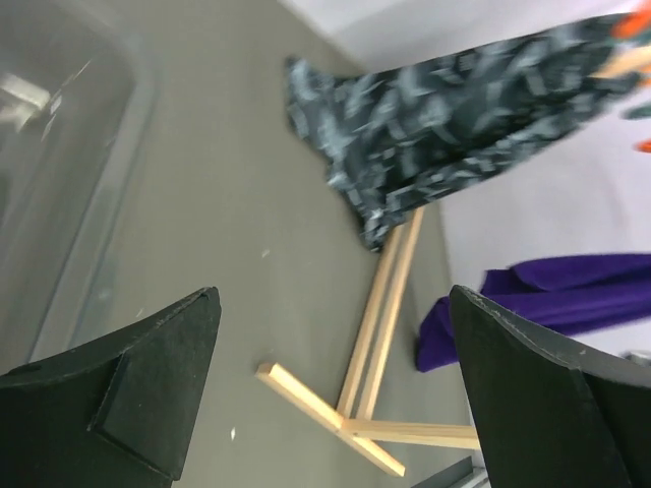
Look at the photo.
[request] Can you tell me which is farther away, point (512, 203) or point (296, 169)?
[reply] point (512, 203)
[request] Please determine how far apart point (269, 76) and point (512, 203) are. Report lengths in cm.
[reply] 57.4
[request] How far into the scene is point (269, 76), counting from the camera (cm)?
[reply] 52.4
